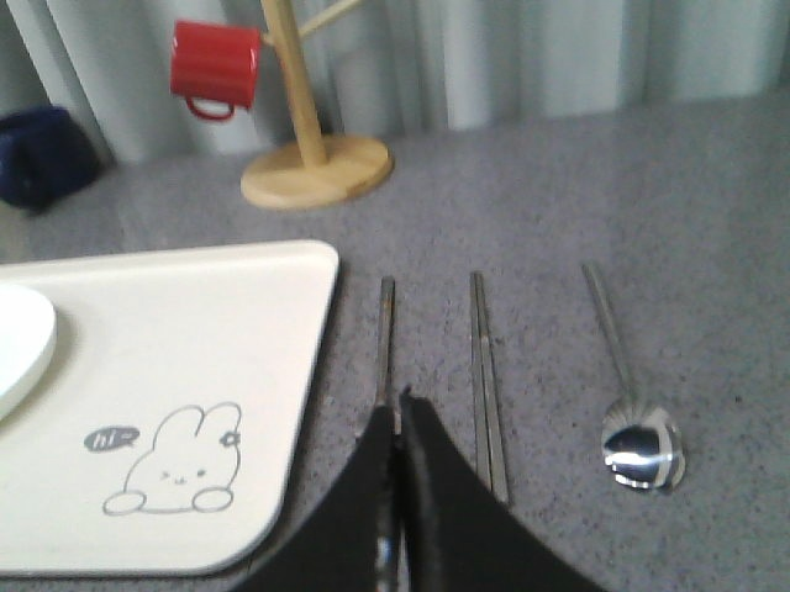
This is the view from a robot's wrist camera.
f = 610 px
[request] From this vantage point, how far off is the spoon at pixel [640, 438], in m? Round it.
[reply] Approx. 0.30 m
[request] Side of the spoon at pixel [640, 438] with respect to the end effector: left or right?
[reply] Right
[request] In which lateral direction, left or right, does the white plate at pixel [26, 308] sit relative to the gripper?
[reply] Left
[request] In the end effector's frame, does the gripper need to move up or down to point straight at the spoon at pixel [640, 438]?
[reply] Down
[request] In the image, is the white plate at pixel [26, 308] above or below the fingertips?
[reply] Above
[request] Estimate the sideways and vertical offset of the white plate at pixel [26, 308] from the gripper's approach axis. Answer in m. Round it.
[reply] Left: 0.27 m and down: 0.11 m
